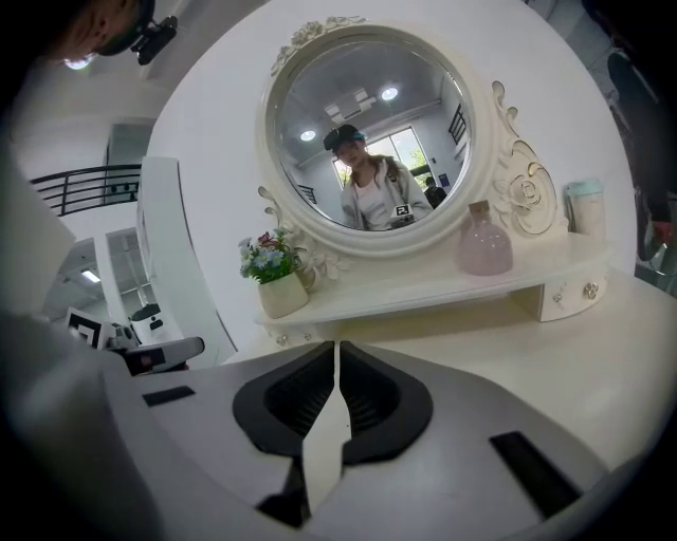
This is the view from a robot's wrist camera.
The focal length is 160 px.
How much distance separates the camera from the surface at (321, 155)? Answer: I'd estimate 32.7 cm.
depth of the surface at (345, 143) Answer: Close to 29.8 cm.
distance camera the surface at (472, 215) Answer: Looks like 19.0 cm.
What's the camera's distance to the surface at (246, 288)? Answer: It's 58.8 cm away.
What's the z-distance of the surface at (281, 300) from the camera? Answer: About 31.5 cm from the camera.
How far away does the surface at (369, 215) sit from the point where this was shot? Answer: About 31.4 cm.
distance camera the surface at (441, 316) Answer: That's 27.0 cm.
